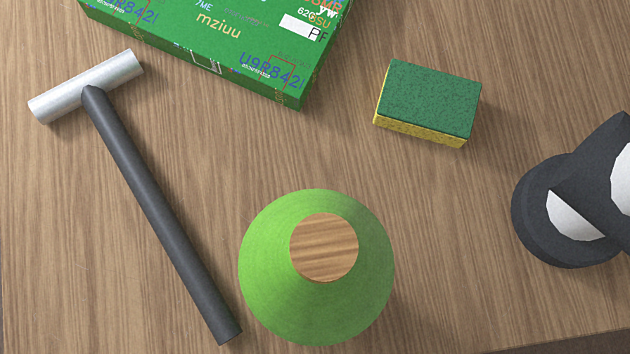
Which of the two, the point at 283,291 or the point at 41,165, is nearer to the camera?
the point at 283,291

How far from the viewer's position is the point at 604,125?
0.483 m

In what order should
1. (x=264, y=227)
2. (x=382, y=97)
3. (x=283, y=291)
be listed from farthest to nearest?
(x=382, y=97) > (x=264, y=227) > (x=283, y=291)

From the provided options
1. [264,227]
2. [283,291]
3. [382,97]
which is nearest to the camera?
[283,291]

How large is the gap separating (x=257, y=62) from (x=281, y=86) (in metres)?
0.033

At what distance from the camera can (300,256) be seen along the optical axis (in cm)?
25.3

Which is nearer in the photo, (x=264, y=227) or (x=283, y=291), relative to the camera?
(x=283, y=291)

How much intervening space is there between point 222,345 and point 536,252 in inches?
12.06

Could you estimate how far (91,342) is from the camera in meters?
0.537

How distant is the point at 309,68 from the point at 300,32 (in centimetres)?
3.9

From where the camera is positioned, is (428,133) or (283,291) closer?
(283,291)

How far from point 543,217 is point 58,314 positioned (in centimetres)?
45.6

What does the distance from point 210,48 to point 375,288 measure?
34.8 cm

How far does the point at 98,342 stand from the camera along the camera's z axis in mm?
537

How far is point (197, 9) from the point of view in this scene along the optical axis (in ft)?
1.911

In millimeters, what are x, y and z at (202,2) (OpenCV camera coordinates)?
(-111, -173, 585)

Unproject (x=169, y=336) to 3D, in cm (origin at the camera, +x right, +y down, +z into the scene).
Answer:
(-13.4, 14.6, 54.0)

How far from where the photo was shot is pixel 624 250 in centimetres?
47.0

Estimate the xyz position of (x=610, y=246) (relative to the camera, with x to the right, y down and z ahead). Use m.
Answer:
(0.271, 0.064, 0.540)

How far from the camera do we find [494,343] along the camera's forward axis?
1.803 ft

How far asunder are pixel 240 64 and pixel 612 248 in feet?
1.271

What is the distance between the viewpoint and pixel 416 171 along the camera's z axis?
0.588 meters

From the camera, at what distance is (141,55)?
1.993 feet
